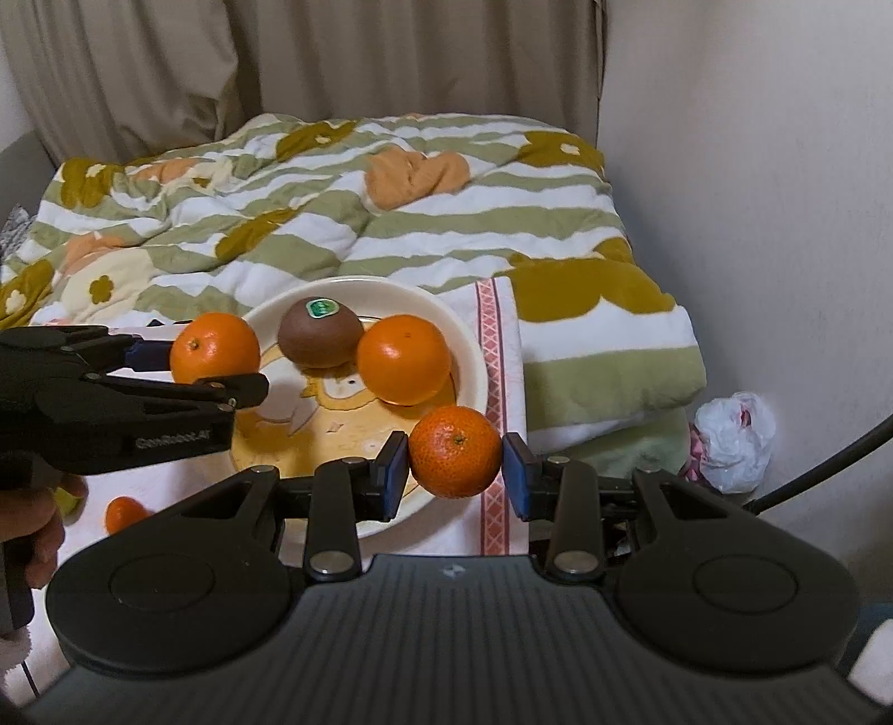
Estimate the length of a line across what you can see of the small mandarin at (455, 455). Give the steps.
Physical size ≈ 3.1 cm
Edge pixels: (455, 405), (455, 498)
Apparent size = 498 − 405 = 93 px
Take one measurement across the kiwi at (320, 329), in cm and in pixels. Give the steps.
Physical size ≈ 5.1 cm
Edge pixels: (307, 368), (331, 299)
Apparent size = √((331 − 307)² + (368 − 299)²) = 73 px
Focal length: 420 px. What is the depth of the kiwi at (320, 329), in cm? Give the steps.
Distance from the camera = focal length × physical size ÷ apparent size = 420 × 5.1 ÷ 73 = 29.3 cm
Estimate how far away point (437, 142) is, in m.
0.963
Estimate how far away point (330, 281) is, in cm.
31.3
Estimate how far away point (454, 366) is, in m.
0.279
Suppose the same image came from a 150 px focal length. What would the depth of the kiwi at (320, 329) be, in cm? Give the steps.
Distance from the camera = focal length × physical size ÷ apparent size = 150 × 5.1 ÷ 73 = 10.5 cm
